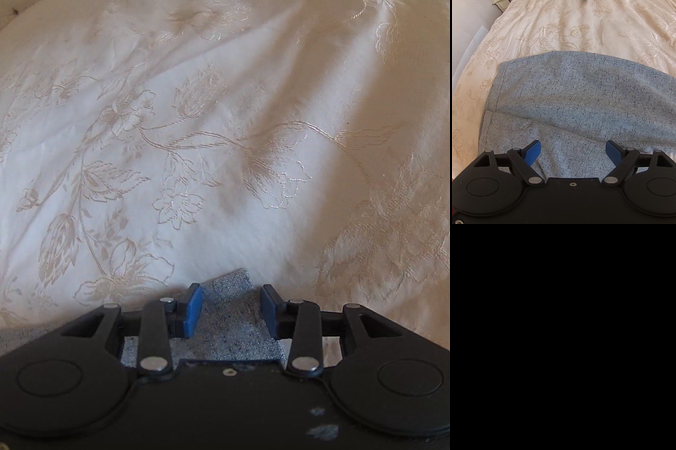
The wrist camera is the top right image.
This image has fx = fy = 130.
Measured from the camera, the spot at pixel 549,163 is 22.8 cm away.
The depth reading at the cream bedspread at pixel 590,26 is 29.3 cm.
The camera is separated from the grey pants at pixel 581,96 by 23.3 cm.
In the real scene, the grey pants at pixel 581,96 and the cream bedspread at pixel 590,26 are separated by 22.1 cm, point to point.
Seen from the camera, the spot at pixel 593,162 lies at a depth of 21.1 cm.
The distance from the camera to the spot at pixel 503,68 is 32.2 cm.
